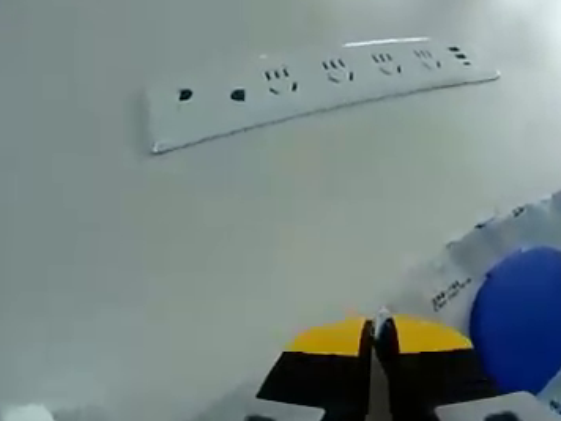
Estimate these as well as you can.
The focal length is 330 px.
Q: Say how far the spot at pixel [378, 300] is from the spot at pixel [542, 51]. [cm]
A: That's roughly 38.5 cm.
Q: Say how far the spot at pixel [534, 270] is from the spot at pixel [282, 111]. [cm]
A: That's roughly 17.3 cm.
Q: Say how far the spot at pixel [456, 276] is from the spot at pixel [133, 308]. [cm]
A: That's roughly 15.5 cm.
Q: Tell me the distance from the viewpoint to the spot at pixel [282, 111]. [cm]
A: About 19.2 cm.
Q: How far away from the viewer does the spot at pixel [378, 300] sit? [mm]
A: 147 mm from the camera.
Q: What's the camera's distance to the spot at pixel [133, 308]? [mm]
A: Depth: 139 mm.
